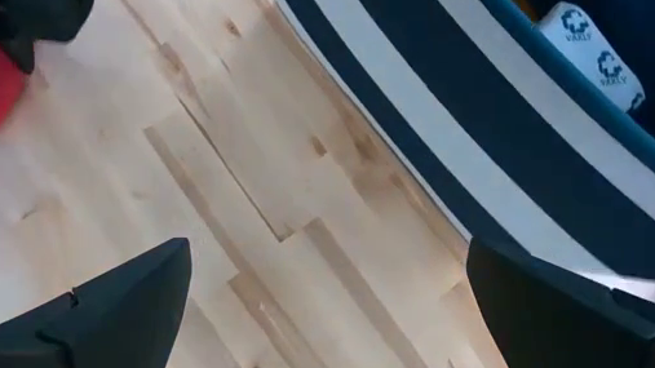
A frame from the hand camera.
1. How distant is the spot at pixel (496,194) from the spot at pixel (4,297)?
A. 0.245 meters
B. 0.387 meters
B. 0.387 meters
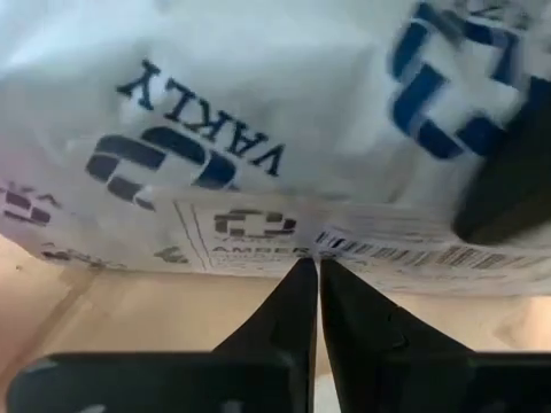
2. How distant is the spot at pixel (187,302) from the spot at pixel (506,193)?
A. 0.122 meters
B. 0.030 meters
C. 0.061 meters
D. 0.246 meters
A. 0.122 meters
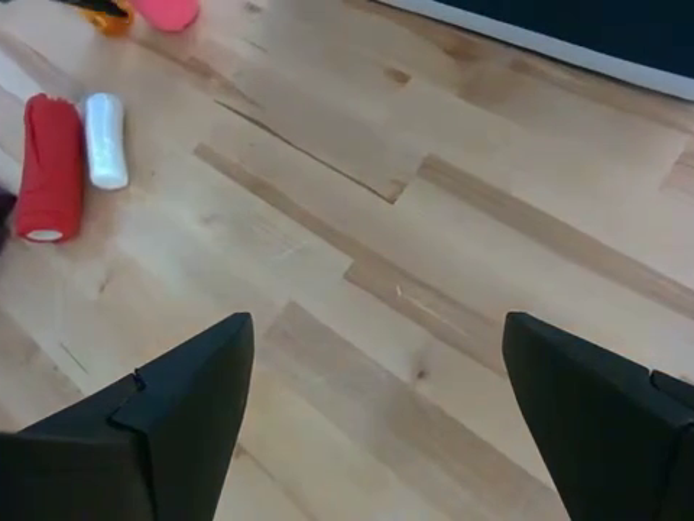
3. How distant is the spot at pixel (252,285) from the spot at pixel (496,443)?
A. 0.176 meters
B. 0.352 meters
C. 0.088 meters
A. 0.176 meters
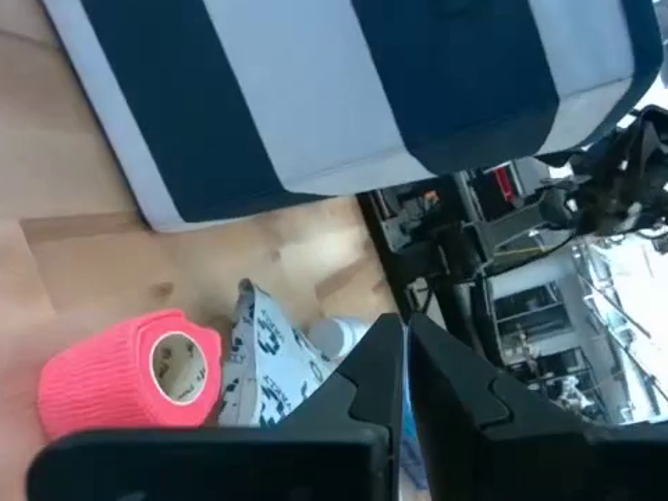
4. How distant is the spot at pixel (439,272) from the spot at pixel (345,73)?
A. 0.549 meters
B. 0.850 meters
A. 0.549 meters
